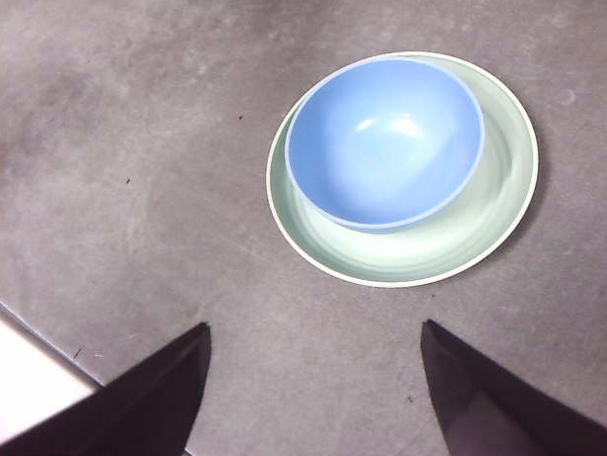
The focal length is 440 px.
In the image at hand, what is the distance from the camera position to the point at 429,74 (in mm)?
329

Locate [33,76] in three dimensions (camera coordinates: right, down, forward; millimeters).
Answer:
(-312, -175, 525)

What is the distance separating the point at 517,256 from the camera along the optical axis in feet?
1.01

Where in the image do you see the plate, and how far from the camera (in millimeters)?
(456, 240), 320 millimeters

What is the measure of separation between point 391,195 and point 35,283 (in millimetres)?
326

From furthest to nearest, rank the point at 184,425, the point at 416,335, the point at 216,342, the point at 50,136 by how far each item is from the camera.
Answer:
the point at 50,136 > the point at 216,342 > the point at 416,335 > the point at 184,425

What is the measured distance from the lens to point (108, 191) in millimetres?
428

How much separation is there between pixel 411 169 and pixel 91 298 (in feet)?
0.95

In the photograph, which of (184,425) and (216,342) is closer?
(184,425)

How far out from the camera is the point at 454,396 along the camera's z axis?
0.10 metres

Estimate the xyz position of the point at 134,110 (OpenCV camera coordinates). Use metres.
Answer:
(-0.171, -0.120, 0.460)

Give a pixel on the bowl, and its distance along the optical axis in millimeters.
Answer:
[385,141], 370 millimeters

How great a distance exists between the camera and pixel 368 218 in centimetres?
34.0

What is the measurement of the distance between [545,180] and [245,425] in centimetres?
27.9

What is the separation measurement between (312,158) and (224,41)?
0.20 m

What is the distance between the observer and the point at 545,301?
293 mm

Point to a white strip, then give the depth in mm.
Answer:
(21, 379), 373 mm

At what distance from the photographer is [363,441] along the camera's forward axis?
29.0cm

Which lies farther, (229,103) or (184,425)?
(229,103)

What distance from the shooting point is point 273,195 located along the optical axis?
13.96 inches
